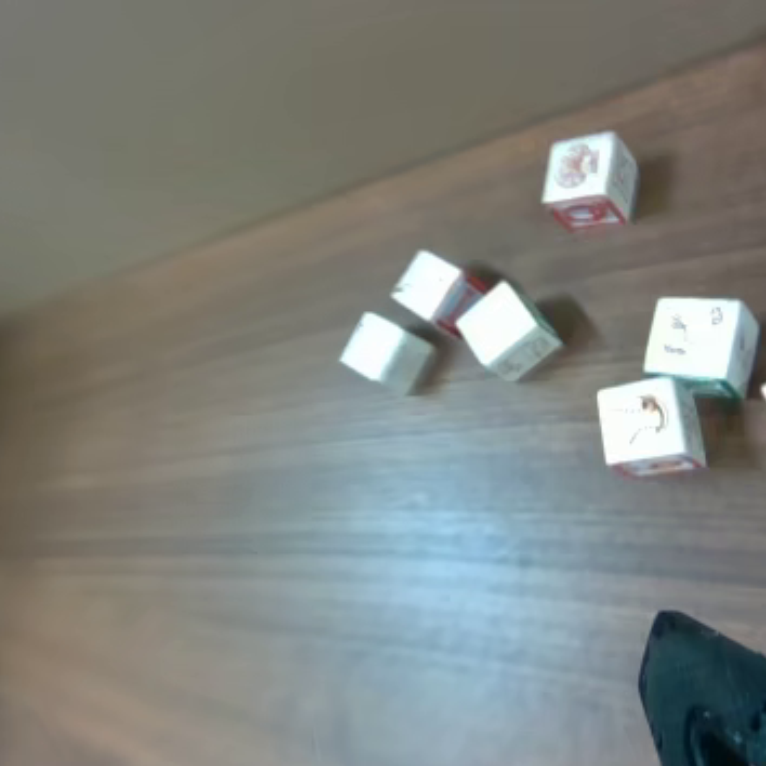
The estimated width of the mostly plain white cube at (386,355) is 2.9 cm.
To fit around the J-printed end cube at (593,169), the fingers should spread 4.4 cm.
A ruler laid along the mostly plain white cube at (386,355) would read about 4.3 cm.
